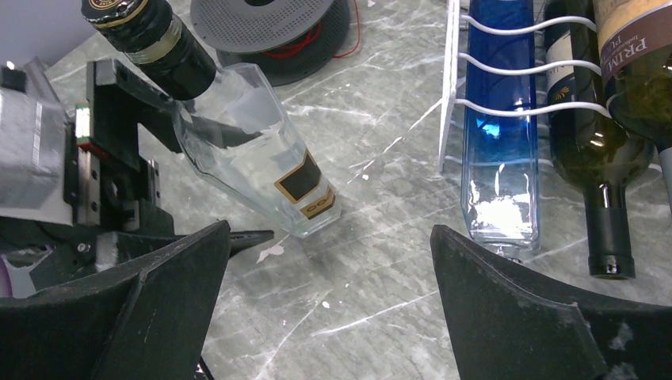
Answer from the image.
Would pushing the wine bottle at (633, 20) to the right, as seen from the camera, move it toward the spool at (253, 29)? -> no
Tap the spool at (253, 29) on its left side, camera view. Does the spool at (253, 29) end up closer or farther, relative to the wine bottle at (633, 20)? -> closer
A robot ignoring depth compares the image sizes of the spool at (253, 29) and the wine bottle at (633, 20). Would it overestimate or underestimate the true size of the spool at (253, 29) relative to the wine bottle at (633, 20)? -> underestimate
If the camera were focused on the spool at (253, 29), would switching to the wine bottle at (633, 20) mean focusing nearer? -> yes
